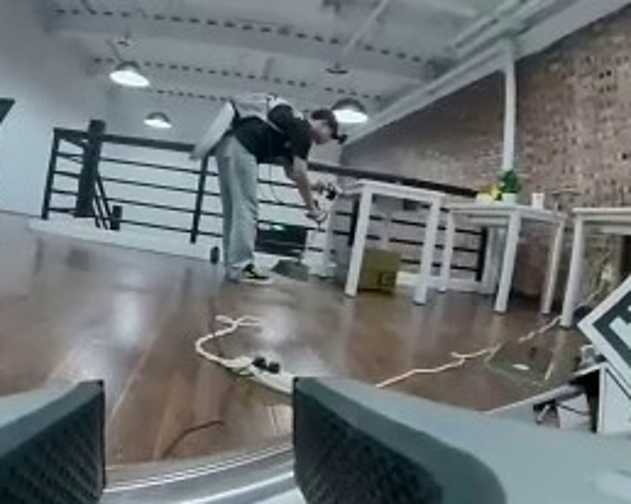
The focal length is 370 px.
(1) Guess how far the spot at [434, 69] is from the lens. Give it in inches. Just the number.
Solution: 201.3
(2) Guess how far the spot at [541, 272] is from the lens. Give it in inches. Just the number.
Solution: 130.1
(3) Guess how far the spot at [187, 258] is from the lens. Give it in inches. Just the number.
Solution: 113.2
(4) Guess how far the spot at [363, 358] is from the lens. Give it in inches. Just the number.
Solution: 51.1
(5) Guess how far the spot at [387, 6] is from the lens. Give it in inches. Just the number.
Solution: 146.4
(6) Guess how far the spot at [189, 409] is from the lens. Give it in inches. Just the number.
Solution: 28.4
